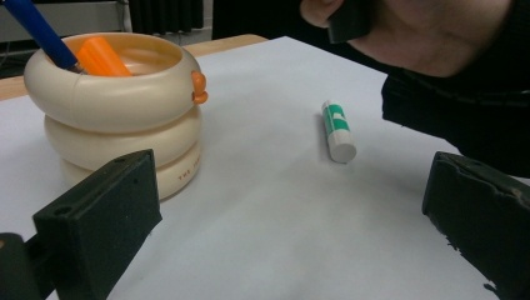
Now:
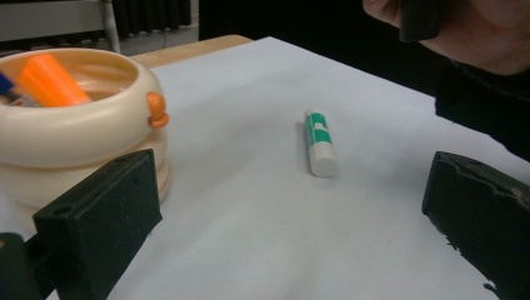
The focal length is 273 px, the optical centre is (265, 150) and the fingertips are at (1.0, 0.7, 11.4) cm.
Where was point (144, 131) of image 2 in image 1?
[187, 105]
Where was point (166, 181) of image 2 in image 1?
[197, 161]
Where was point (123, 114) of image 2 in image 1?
[168, 88]
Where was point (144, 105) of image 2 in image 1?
[188, 81]
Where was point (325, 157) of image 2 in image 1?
[344, 142]
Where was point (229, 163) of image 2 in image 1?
[253, 147]
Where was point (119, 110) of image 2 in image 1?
[164, 85]
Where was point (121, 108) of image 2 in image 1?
[167, 83]
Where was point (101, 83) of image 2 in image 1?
[143, 65]
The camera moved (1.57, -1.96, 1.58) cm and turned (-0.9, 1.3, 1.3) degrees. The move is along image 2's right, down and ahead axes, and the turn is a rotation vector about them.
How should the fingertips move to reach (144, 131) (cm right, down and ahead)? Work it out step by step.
Same point in image 1: (187, 105)
Lens distortion: small
Corrected for the turn = (187, 105) rotated by (0.9, -1.3, -1.3) degrees = (179, 102)
Shift in x = 179 - 144 = 35 px
Pixels from centre = 179 - 265 = -86 px
Depth = (focal length * move right - pixels from centre * move ahead) / shift = (273 * 1.57 - (-86) * 1.58) / 35 = (428.61 - (-135.88)) / 35 = 564.49 / 35 = 16.1 cm
Right of the camera = (x - centre x) * depth / focal length = (144 - 265) * 16.1 / 273 = -7.1 cm
Down from the camera = (y - centre y) * depth / focal length = (131 - 150) * 16.1 / 273 = -1.1 cm
Offset = (right, down, depth) - fingertips = (-7.1, -1.1, 16.1) - (1.0, 0.7, 11.4) = (-8.1, -1.8, 4.7) cm
Between the fingers? no
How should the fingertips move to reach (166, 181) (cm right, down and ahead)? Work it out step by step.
Same point in image 1: (197, 161)
Lens distortion: small
Corrected for the turn = (197, 161) rotated by (0.9, -1.3, -1.3) degrees = (191, 158)
Shift in x = 191 - 166 = 25 px
Pixels from centre = 191 - 265 = -74 px
Depth = (focal length * move right - pixels from centre * move ahead) / shift = (273 * 1.57 - (-74) * 1.58) / 25 = (428.61 - (-116.92)) / 25 = 545.53 / 25 = 21.8 cm
Right of the camera = (x - centre x) * depth / focal length = (166 - 265) * 21.8 / 273 = -7.9 cm
Down from the camera = (y - centre y) * depth / focal length = (181 - 150) * 21.8 / 273 = 2.5 cm
Offset = (right, down, depth) - fingertips = (-7.9, 2.5, 21.8) - (1.0, 0.7, 11.4) = (-8.9, 1.8, 10.4) cm
Between the fingers? no
